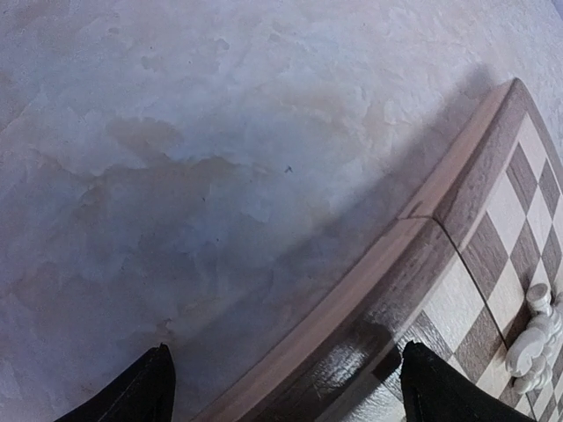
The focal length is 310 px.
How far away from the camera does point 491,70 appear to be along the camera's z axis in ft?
0.576

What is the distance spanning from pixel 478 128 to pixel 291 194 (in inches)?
4.56

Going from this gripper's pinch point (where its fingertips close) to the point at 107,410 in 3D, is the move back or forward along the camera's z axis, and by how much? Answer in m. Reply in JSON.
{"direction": "back", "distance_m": 0.038}

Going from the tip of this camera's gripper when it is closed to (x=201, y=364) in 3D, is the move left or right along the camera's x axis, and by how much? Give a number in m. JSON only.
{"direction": "left", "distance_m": 0.030}

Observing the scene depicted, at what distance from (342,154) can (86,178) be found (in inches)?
3.93

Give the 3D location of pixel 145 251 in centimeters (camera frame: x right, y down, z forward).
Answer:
(-4.7, 1.3, 9.9)

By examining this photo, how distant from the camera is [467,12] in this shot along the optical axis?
17.8 cm

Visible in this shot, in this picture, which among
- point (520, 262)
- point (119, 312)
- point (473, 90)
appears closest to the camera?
point (119, 312)

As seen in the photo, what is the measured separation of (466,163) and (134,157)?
145mm

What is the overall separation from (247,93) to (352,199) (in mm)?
60

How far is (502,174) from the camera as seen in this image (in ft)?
0.456

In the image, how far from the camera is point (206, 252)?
106mm

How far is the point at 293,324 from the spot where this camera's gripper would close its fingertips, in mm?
21

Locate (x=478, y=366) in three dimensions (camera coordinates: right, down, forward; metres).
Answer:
(0.099, 0.078, 0.121)

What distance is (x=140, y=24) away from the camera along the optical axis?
0.339 ft

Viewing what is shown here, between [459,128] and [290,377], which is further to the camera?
[459,128]

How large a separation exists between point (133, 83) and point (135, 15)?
0.035m

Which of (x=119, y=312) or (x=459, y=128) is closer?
(x=119, y=312)

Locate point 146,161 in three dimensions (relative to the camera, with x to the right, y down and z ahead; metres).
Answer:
(-0.048, -0.018, 0.102)

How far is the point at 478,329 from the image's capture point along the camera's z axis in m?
0.123

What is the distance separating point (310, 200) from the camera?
120 millimetres

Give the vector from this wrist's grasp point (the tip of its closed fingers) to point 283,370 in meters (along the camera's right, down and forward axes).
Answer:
(-0.001, 0.005, 0.005)

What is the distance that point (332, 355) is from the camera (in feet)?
0.322

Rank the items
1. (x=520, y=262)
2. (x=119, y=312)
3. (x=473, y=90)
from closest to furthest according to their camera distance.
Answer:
(x=119, y=312) → (x=520, y=262) → (x=473, y=90)

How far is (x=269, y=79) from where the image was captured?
0.119 meters

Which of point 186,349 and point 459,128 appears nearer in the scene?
point 186,349

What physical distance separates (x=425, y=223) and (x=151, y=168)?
0.354 feet
